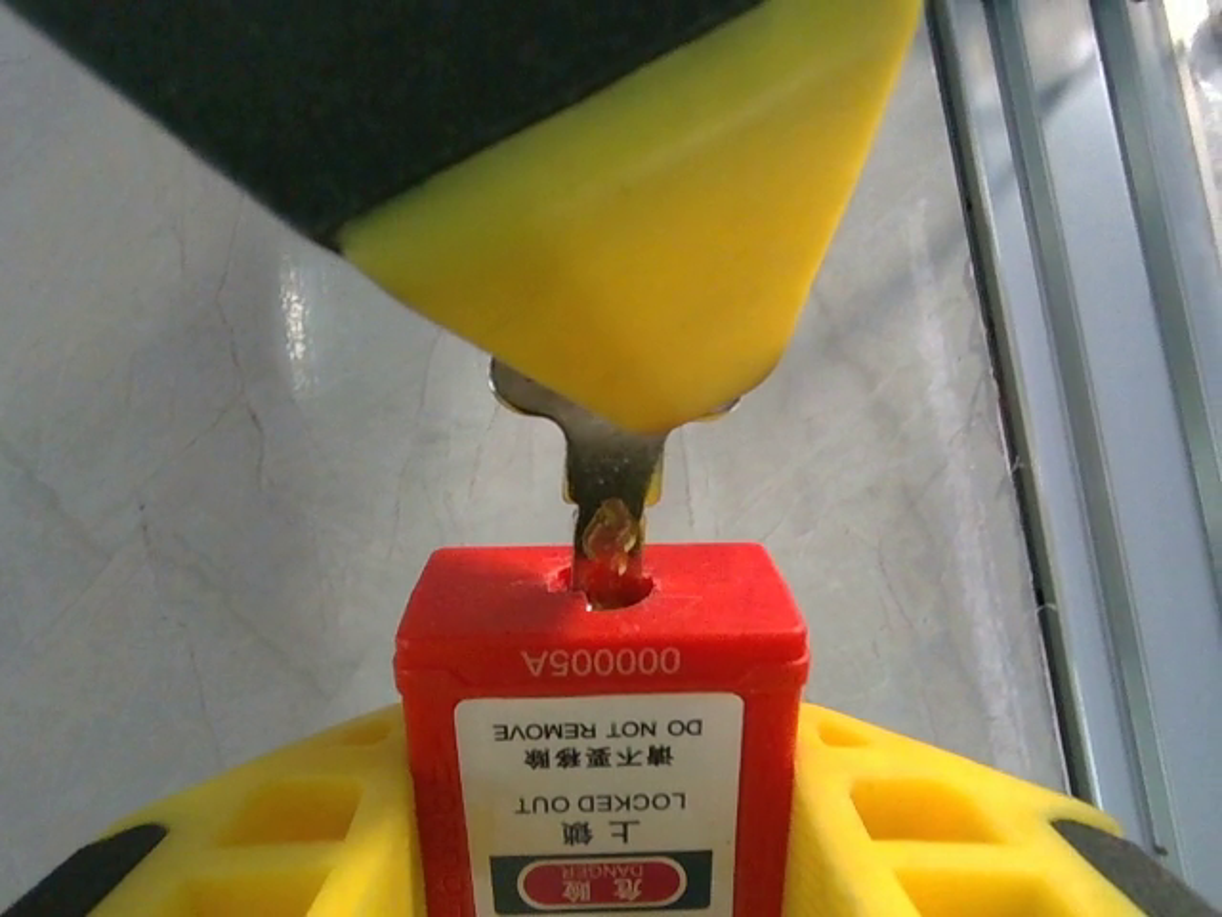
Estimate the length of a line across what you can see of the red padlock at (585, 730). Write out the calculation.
Physical span ≈ 3.6 cm
Endpoints: (409, 730), (795, 730)
Span in pixels = 795 − 409 = 386 px
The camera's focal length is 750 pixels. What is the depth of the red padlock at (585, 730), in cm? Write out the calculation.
Depth = focal length × physical span / span in pixels = 750 × 3.6 / 386 = 7.0 cm
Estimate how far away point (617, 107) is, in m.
0.04
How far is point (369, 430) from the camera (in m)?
0.25
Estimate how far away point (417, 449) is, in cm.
24.3
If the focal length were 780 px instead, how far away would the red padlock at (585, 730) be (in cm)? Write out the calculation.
Depth = focal length × physical span / span in pixels = 780 × 3.6 / 386 = 7.3 cm
